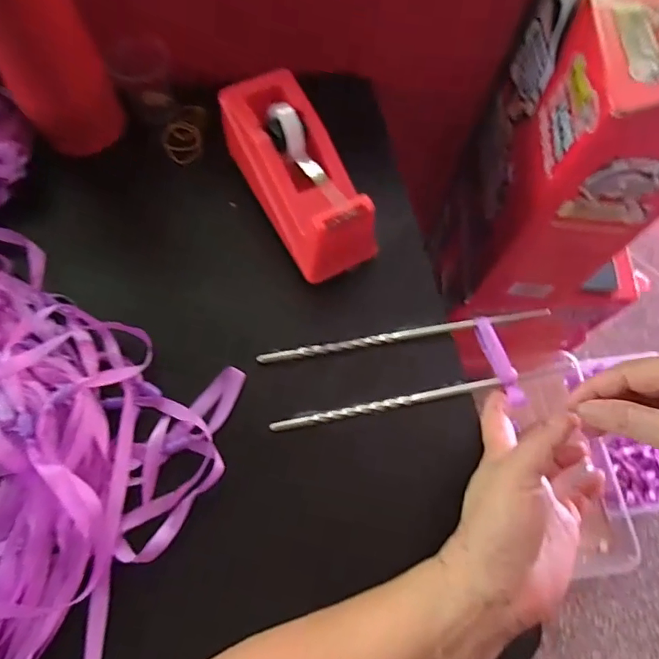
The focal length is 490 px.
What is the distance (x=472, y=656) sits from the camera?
256 mm

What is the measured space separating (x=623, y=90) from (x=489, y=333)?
0.589ft

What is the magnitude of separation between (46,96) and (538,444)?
0.416 m

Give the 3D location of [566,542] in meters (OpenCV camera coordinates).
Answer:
(0.143, 0.128, 0.294)

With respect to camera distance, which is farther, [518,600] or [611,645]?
[611,645]

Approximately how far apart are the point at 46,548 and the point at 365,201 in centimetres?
28.9

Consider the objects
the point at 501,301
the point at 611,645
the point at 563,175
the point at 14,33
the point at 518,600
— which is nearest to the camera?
the point at 518,600

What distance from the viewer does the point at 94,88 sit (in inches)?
14.90

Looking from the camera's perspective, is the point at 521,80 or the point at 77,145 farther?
the point at 521,80

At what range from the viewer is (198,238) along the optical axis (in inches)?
21.47

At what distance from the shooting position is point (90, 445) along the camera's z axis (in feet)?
0.975

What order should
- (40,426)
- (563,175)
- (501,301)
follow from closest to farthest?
(40,426) → (563,175) → (501,301)

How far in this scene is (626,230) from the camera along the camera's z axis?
0.428 m

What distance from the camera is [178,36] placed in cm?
42.0

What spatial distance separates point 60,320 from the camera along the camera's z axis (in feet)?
1.147

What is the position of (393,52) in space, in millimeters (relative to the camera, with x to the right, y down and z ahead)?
(70, -302, 532)

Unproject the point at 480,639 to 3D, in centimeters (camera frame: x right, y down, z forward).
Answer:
(7.9, 16.2, 25.5)

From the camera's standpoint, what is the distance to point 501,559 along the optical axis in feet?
0.845

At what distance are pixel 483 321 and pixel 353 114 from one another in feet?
0.717

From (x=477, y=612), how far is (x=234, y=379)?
20.0 centimetres

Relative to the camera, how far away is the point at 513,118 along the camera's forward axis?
47.5 centimetres

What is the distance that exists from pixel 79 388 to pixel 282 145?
0.211m
